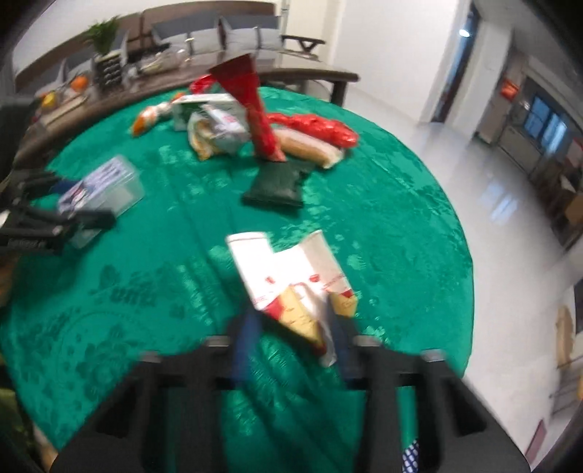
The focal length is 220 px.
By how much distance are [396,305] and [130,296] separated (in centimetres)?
18.4

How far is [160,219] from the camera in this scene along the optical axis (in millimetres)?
164

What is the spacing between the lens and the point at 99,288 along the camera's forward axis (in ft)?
0.391

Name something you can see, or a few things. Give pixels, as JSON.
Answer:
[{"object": "blue basket", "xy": [412, 458]}]

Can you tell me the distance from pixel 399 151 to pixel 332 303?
0.300 meters

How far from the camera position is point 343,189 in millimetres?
216

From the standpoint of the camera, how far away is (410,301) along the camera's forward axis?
14.5 centimetres

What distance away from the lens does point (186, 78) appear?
15.83 inches

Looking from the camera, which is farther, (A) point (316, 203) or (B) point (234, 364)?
(A) point (316, 203)

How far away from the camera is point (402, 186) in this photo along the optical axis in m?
0.238

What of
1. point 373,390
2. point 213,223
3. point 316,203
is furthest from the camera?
point 316,203

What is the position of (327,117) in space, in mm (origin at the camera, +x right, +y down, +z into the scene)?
(65, -212, 342)

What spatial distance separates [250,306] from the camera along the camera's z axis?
106mm

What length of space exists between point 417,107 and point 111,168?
2537mm

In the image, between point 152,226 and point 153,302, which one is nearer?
point 153,302

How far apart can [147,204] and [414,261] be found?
0.240 meters

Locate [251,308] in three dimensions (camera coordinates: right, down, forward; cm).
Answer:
(-1.8, 3.3, 10.6)

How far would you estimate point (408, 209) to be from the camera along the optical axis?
0.697 feet
